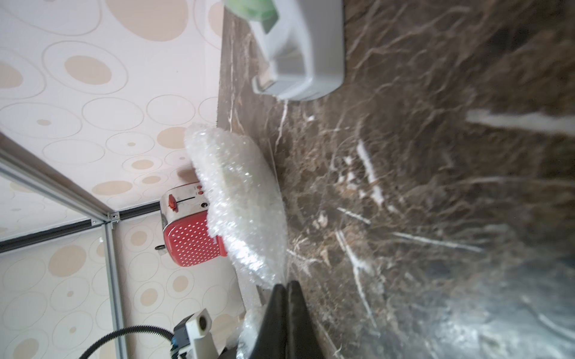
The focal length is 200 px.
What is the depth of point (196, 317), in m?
0.319
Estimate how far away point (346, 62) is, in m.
0.122
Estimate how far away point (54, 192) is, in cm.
51.9
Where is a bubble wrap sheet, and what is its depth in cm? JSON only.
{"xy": [246, 213], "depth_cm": 19.9}
